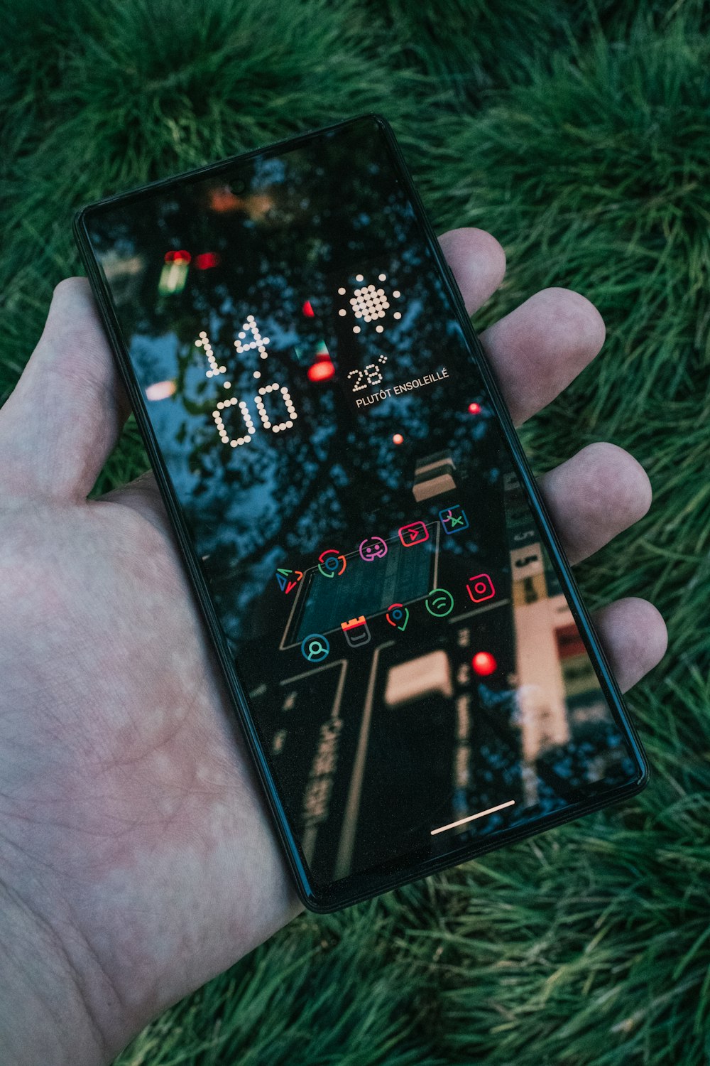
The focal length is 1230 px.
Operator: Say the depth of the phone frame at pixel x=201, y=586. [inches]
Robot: 10
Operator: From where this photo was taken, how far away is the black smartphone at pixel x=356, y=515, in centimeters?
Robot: 26
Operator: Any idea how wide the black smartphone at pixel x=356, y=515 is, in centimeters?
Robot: 7
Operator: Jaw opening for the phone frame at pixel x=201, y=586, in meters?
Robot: 0.07
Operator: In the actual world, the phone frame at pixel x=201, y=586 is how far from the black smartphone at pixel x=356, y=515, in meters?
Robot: 0.04
